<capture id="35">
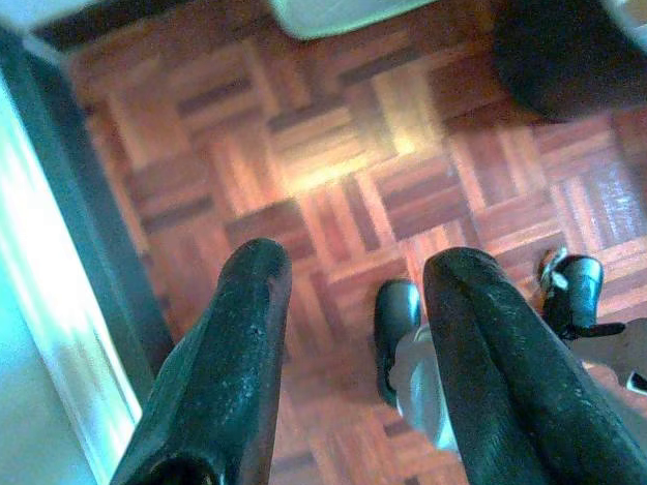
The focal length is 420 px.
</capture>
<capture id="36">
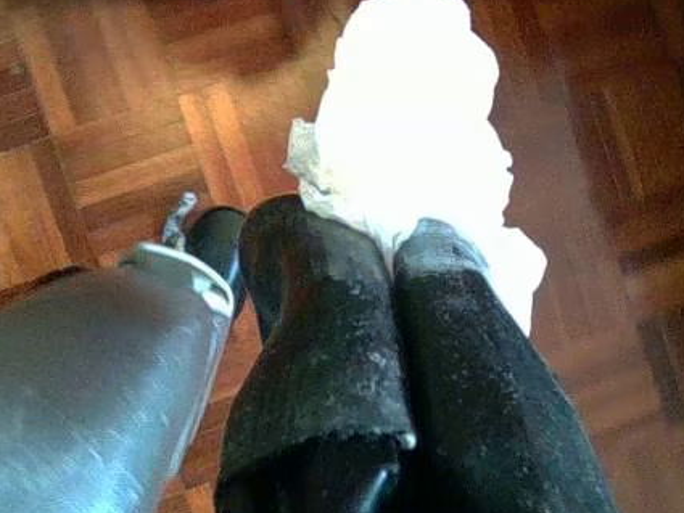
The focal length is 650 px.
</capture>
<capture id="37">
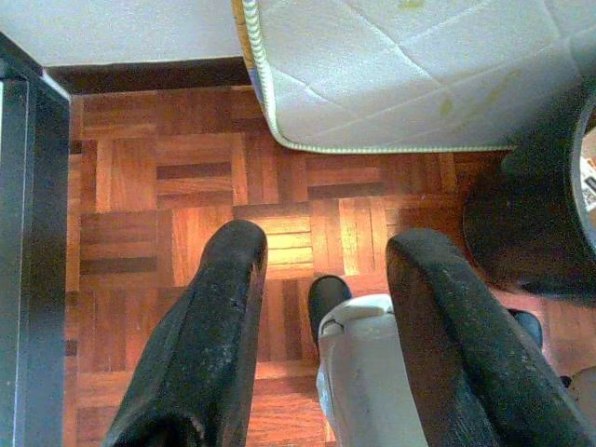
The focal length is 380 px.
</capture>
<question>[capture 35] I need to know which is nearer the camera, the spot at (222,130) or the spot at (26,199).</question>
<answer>spot at (26,199)</answer>
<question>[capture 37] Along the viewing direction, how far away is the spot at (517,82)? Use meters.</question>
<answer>0.396</answer>
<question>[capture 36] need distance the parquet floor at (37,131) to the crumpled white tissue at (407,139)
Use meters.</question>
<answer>0.637</answer>
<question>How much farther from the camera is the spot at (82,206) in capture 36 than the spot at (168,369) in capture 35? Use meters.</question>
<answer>0.590</answer>
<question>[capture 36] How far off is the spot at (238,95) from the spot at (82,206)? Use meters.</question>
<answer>0.191</answer>
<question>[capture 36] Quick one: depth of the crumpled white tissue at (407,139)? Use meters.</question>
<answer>0.090</answer>
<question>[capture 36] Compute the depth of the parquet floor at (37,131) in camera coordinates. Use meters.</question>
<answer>0.637</answer>
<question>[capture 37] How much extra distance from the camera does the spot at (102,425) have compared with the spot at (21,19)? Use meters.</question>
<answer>0.110</answer>
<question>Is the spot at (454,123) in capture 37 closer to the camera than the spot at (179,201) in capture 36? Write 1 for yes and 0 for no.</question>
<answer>1</answer>
